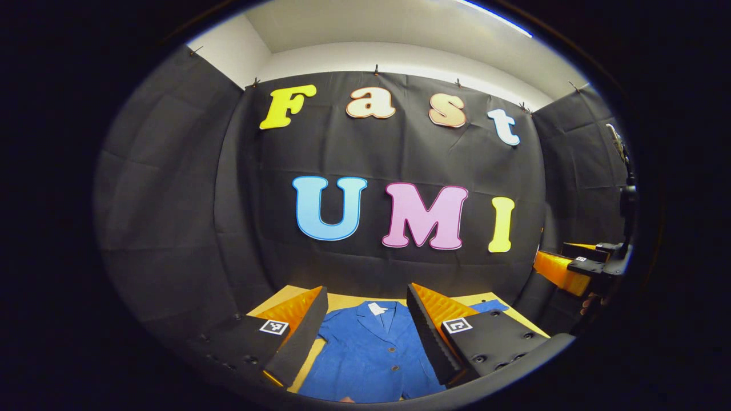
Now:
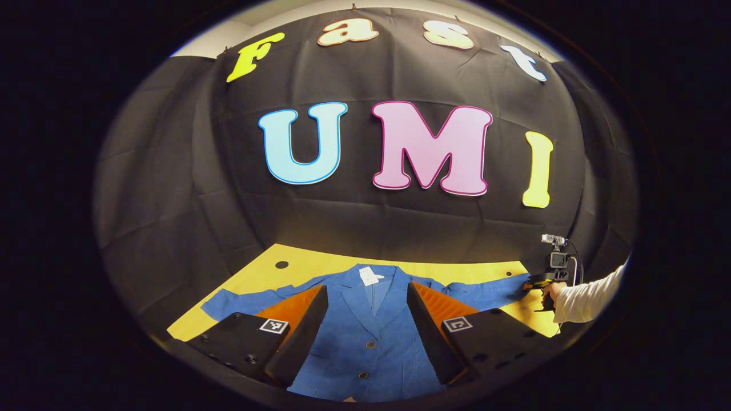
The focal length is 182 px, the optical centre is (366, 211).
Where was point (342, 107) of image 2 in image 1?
[364, 183]
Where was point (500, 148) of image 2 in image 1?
[472, 213]
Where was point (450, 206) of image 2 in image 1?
[436, 257]
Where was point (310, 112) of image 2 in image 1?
[339, 183]
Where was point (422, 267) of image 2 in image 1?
hidden
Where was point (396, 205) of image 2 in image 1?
[397, 258]
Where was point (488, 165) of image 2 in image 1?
[463, 227]
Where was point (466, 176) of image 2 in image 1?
[447, 237]
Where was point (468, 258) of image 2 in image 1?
[450, 294]
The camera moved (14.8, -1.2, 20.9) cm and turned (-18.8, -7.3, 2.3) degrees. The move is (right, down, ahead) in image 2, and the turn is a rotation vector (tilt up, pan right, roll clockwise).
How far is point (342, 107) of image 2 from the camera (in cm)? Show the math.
Same point in image 1: (364, 183)
Lens distortion: too large to triangulate
Depth by eye: about 47.3 cm
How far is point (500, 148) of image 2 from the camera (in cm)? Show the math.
Same point in image 1: (472, 213)
Lens distortion: too large to triangulate
Depth by eye: about 39.4 cm
